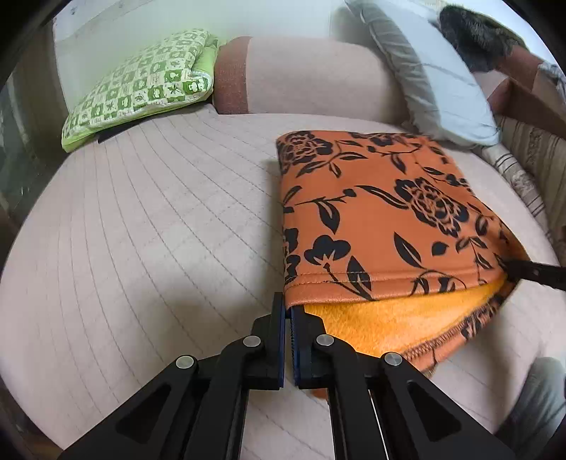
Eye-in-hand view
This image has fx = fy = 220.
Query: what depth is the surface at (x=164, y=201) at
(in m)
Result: 0.25 meters.
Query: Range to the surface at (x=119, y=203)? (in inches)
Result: 10 inches.
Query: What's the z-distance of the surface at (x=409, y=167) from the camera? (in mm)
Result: 202 millimeters.
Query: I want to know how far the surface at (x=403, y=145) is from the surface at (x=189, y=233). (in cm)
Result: 28 centimeters.
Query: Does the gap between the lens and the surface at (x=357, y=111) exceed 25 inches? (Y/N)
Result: N.
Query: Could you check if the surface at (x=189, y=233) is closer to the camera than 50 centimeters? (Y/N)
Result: Y.
